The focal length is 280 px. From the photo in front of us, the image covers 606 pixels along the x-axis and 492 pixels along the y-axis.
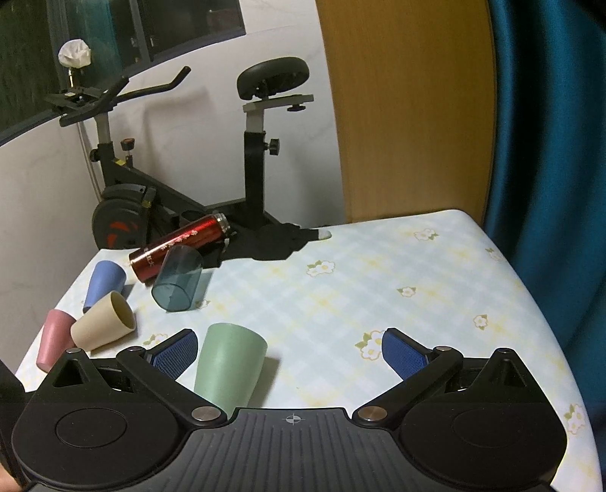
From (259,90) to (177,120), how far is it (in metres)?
0.556

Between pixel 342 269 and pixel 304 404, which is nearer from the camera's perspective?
pixel 304 404

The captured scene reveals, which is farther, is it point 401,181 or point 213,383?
point 401,181

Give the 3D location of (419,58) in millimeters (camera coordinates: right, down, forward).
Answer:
(204, -333, 328)

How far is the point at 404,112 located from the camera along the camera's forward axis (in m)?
0.395

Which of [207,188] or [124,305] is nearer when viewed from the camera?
[124,305]

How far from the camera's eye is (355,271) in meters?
0.409

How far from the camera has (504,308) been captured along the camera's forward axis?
11.35 inches

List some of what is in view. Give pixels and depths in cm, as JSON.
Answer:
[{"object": "black cloth", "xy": [272, 242], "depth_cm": 50.2}]

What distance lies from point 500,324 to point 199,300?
432 millimetres

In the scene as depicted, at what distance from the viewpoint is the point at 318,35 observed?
744mm

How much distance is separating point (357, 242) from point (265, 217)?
21.05 inches

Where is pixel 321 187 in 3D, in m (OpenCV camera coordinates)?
(0.119, -0.324, 1.143)

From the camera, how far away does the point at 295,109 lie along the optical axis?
2.296 feet

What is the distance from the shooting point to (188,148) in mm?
1056

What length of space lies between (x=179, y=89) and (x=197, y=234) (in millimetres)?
815

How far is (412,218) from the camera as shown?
0.490 meters

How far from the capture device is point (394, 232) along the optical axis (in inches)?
18.36
